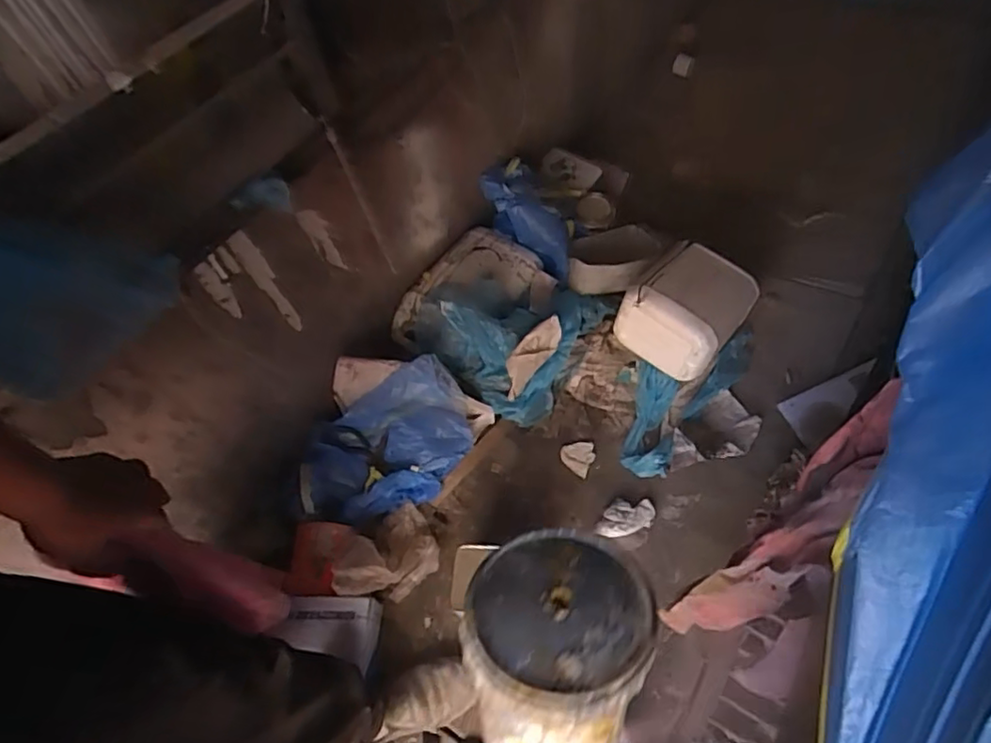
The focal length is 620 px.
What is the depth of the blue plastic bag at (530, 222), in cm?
145.1
